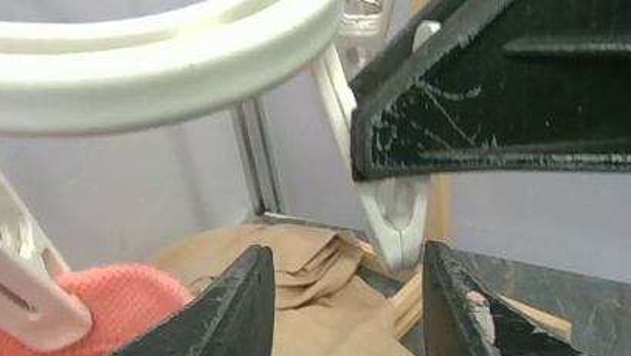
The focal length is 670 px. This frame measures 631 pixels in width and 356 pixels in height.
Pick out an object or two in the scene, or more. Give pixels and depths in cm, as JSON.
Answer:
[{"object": "tan cloth", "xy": [340, 297], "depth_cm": 67.3}]

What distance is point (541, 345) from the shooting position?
0.088 m

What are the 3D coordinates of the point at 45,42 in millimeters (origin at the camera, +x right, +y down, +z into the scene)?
(-39, -20, 100)

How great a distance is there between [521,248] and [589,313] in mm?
133

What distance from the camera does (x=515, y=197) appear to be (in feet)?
2.325

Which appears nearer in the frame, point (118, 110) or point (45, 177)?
point (118, 110)

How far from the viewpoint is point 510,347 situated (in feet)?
0.286

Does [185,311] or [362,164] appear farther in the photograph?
[362,164]

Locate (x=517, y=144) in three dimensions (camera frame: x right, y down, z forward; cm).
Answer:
(4.1, -0.7, 13.3)

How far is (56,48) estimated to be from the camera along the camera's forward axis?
0.328 ft

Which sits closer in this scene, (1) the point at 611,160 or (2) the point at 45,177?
(1) the point at 611,160

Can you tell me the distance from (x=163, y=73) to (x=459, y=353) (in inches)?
2.29

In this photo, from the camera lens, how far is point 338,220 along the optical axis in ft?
2.783

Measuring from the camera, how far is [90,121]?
0.098 meters

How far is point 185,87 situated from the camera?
100 mm

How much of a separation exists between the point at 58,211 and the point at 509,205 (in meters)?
0.454

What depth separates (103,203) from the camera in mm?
666

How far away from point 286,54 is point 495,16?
43 mm
